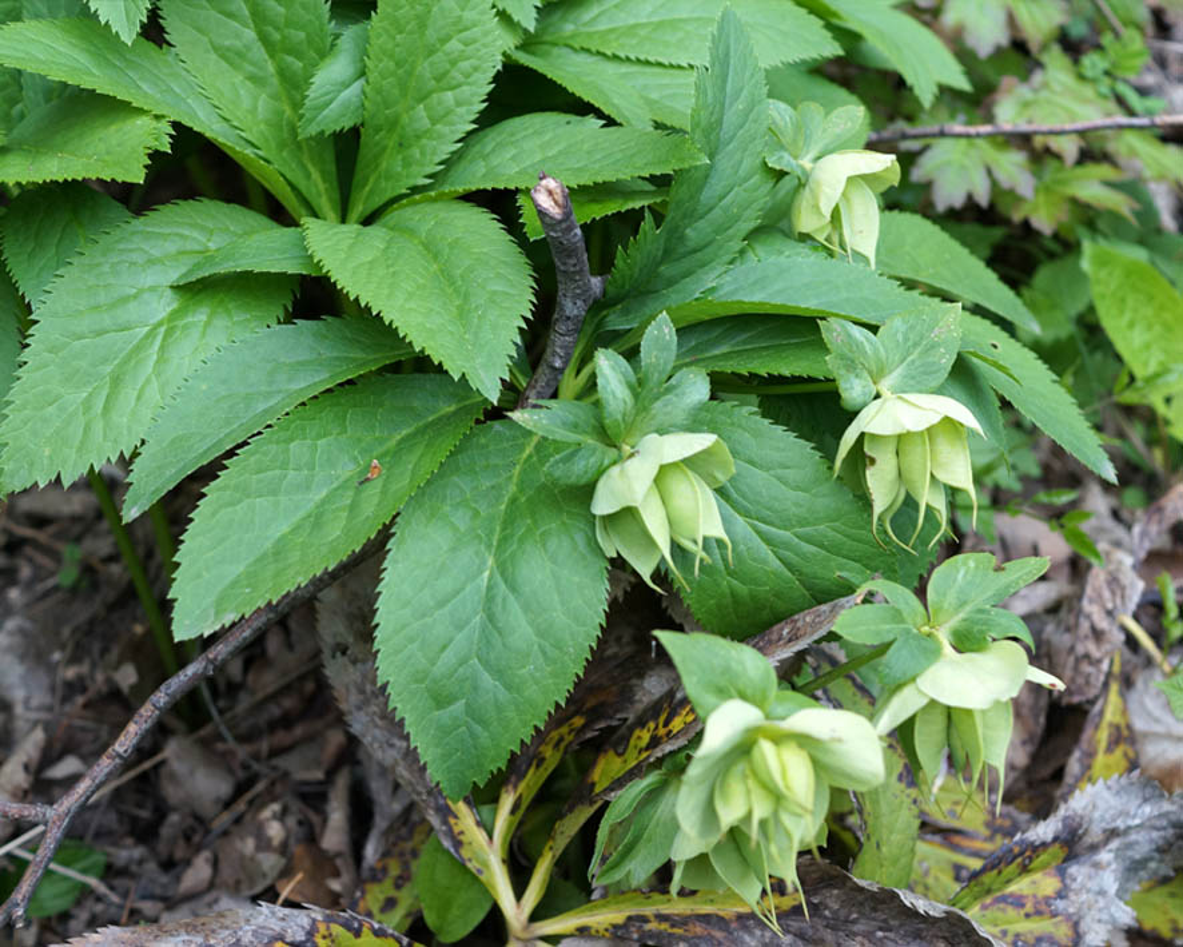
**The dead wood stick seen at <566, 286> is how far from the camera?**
About 40.6cm from the camera.

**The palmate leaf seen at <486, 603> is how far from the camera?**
About 38.6cm from the camera.

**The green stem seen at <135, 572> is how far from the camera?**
About 50.6cm from the camera.

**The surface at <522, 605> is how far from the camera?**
About 38.7cm from the camera.

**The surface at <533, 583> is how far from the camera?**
About 38.7cm from the camera.

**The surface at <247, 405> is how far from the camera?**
About 39.5cm from the camera.

